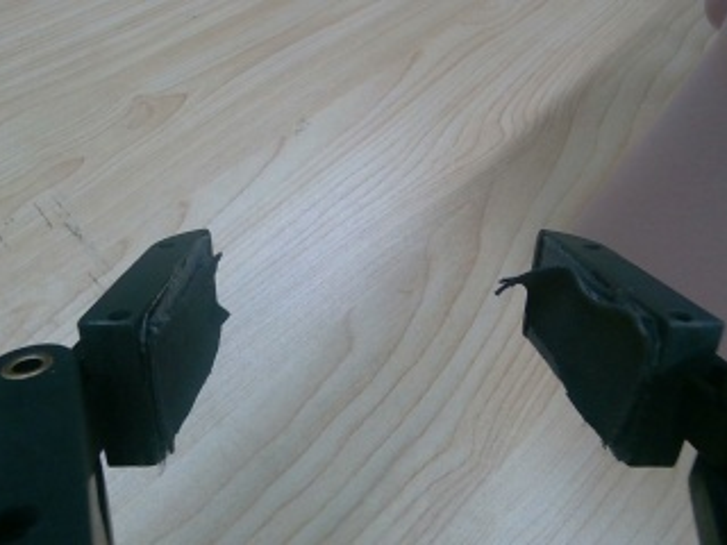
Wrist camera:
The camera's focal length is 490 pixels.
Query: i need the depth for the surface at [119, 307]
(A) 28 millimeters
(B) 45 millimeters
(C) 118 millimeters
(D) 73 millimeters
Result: D
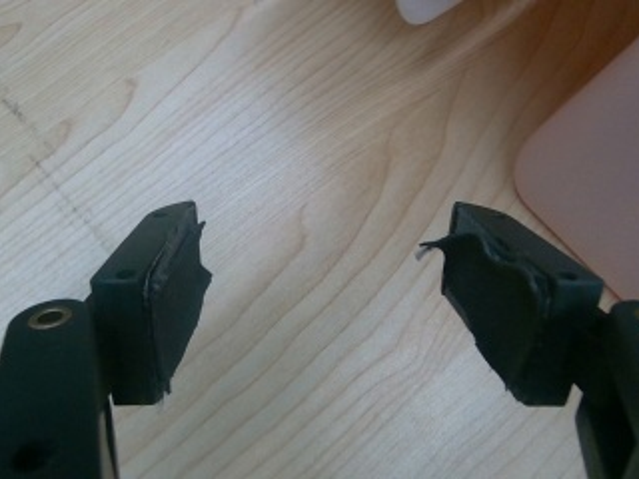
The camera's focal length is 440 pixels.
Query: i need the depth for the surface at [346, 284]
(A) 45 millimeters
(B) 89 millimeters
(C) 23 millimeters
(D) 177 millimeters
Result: D
